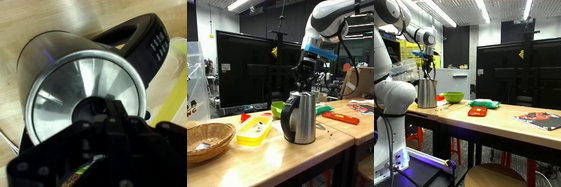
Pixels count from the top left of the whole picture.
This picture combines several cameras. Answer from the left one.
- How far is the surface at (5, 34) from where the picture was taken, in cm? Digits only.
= 32.6
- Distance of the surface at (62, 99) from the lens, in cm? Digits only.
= 16.1
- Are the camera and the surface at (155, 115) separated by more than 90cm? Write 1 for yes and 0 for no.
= 0
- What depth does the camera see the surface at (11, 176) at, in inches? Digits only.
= 3.0
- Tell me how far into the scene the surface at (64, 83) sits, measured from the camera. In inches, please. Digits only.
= 6.3
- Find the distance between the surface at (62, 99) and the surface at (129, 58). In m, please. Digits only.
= 0.072
